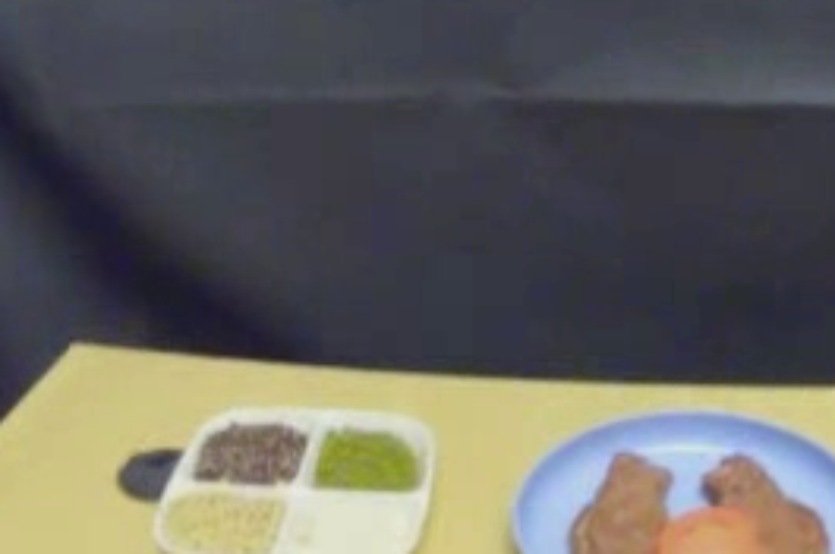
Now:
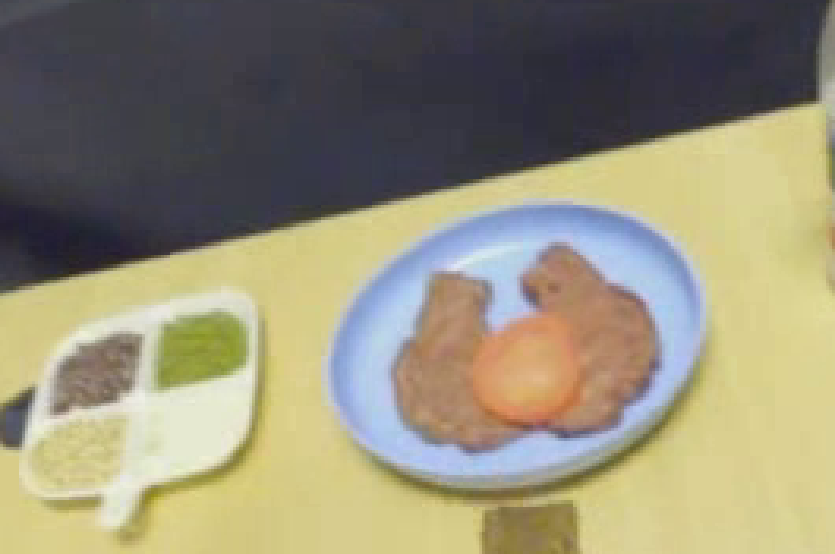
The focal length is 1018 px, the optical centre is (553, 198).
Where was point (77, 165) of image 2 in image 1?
[256, 258]
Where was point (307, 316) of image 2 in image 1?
[489, 459]
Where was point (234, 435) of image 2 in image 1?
[398, 548]
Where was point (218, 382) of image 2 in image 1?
[386, 496]
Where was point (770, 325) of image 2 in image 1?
out of view
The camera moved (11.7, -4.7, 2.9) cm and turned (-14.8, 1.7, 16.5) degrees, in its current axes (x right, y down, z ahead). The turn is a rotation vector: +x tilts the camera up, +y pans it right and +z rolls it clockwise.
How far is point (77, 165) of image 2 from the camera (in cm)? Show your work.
Same point in image 1: (256, 258)
Lens distortion: too large to triangulate
Estimated depth ≈ 75.6 cm
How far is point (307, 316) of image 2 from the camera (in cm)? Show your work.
Same point in image 1: (489, 459)
Lens distortion: too large to triangulate
Estimated depth ≈ 62.1 cm
